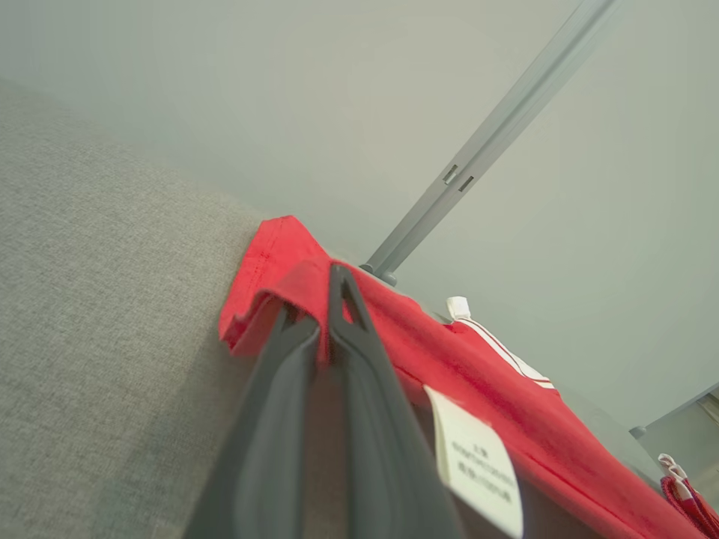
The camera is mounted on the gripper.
Input: For the spot at pixel column 531, row 173 and the spot at pixel column 282, row 34, which is farther from the camera?
Output: spot at pixel column 531, row 173
Input: Find out if the spot at pixel column 194, row 203 is farther than 50 cm from the camera
(Y/N)
Output: N
Input: Need to know if the spot at pixel column 495, row 48 is further from the camera than the spot at pixel column 183, row 252. (Y/N)
Output: Y
Input: Which sits closer to the camera, the spot at pixel column 125, row 499 or the spot at pixel column 199, row 243, in this frame?
Output: spot at pixel column 125, row 499
